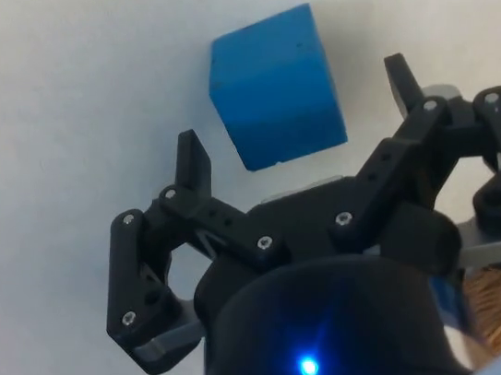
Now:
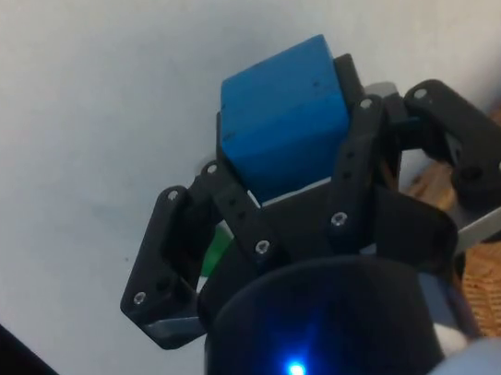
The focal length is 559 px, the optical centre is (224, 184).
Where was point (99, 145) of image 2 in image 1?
[124, 205]
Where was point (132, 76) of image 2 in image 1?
[179, 132]
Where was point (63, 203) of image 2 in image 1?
[69, 266]
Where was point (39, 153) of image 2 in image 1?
[50, 210]
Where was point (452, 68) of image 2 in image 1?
out of view
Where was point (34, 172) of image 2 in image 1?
[40, 231]
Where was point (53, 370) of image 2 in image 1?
out of view
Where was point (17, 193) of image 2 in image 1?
[16, 252]
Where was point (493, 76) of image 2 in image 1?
out of view
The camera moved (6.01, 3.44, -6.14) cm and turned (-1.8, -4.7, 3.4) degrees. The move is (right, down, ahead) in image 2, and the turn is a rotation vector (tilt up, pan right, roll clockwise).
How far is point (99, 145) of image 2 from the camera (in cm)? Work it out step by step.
Match in image 1: (124, 205)
Lens distortion: small
Corrected for the turn = (124, 205) rotated by (1.8, 4.7, -3.4) degrees = (172, 192)
Disparity in x = 172 − 99 = 73 px
Pixels from centre = 172 − 224 = -52 px
Depth = (focal length × move right − pixels from centre × move ahead) ÷ disparity = (559 × 6.01 − (-52) × (-6.14)) ÷ 73 = (3359.59 − 319.28) ÷ 73 = 3040.31 ÷ 73 = 41.6 cm
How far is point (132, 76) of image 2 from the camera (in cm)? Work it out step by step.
Match in image 1: (179, 132)
Lens distortion: small
Corrected for the turn = (179, 132) rotated by (1.8, 4.7, -3.4) degrees = (221, 116)
Disparity in x = 221 − 132 = 89 px
Pixels from centre = 221 − 224 = -3 px
Depth = (focal length × move right − pixels from centre × move ahead) ÷ disparity = (559 × 6.01 − (-3) × (-6.14)) ÷ 89 = (3359.59 − 18.42) ÷ 89 = 3341.17 ÷ 89 = 37.5 cm
